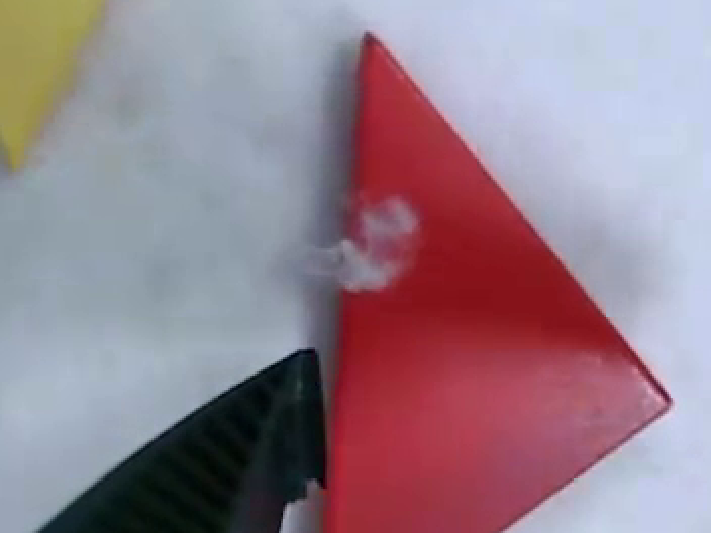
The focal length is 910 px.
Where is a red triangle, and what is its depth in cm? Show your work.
Pixel: (489, 382)
Opposite edges: (341, 348), (649, 373)
Span in the image = √((649 - 341)² + (373 - 348)²) = 309 px
True span ≈ 4.3 cm
Distance from the camera = focal length × true span / span in the image = 910 × 4.3 / 309 = 12.7 cm
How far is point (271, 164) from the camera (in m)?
0.128
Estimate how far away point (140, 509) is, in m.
0.096
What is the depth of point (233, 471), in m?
0.103
